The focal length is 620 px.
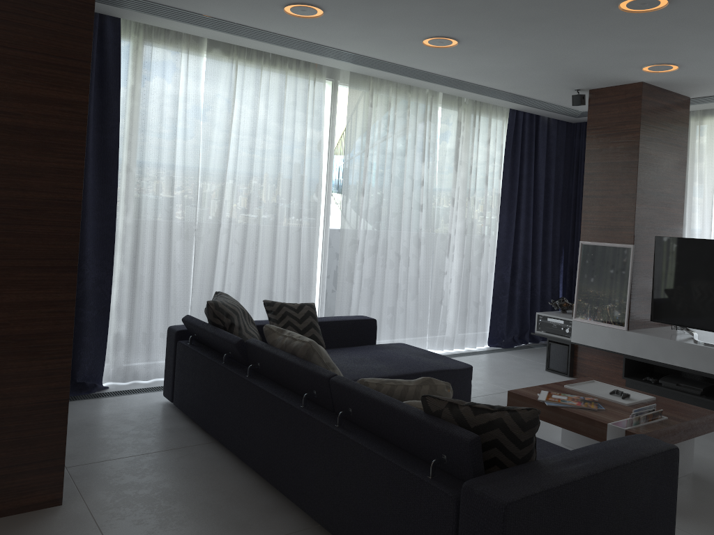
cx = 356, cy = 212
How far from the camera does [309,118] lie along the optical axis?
17.1ft

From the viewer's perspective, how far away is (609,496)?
2058mm

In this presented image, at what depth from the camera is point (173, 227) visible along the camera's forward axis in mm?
4597

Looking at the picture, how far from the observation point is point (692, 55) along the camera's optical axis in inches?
168

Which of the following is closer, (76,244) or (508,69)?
(76,244)

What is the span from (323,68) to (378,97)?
2.00ft

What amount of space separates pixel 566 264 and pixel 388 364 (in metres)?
3.84

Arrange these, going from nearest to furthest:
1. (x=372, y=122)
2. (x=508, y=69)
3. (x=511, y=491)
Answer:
(x=511, y=491)
(x=508, y=69)
(x=372, y=122)

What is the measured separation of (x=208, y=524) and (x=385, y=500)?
82 centimetres

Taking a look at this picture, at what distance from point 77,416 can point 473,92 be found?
13.9 ft

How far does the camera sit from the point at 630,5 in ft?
11.1

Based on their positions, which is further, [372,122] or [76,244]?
[372,122]

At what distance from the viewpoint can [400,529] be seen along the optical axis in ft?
6.89

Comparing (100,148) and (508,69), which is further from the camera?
(508,69)

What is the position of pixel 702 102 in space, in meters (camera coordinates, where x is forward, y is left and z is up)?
(5.68, -3.19, 1.01)

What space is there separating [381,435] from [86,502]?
1.34m

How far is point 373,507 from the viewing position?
2226 mm

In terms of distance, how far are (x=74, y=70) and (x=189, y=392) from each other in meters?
2.03

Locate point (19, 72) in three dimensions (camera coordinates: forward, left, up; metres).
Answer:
(2.46, 1.35, 0.56)

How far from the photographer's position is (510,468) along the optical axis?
6.56 ft

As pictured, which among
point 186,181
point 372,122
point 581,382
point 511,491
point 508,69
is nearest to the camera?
point 511,491

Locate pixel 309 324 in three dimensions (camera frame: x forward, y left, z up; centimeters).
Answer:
(436, 33, -79)

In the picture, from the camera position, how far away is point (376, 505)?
2212 millimetres
